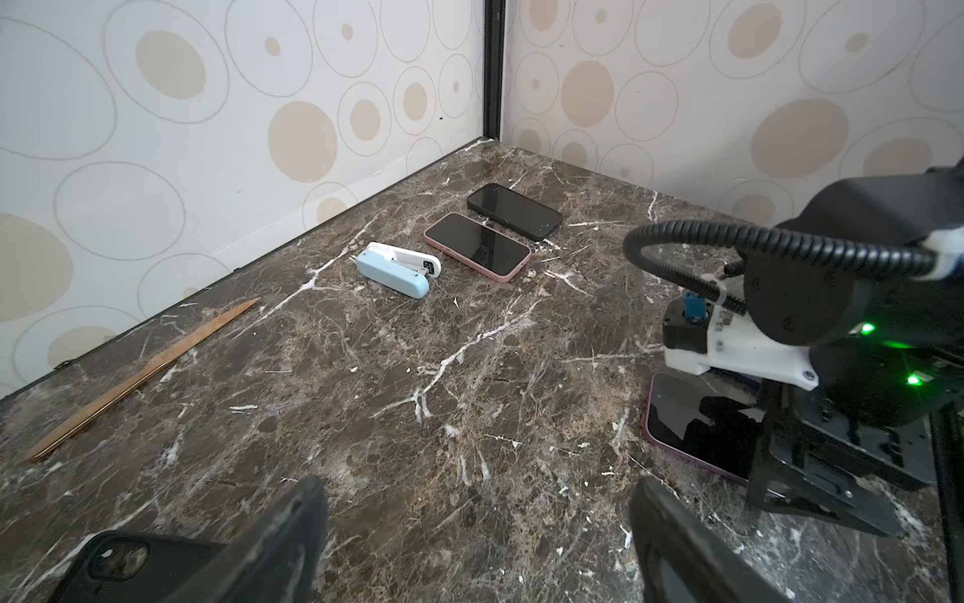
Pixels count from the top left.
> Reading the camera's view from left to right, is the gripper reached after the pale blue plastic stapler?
Yes
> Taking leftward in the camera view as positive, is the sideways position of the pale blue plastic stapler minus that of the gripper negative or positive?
Positive
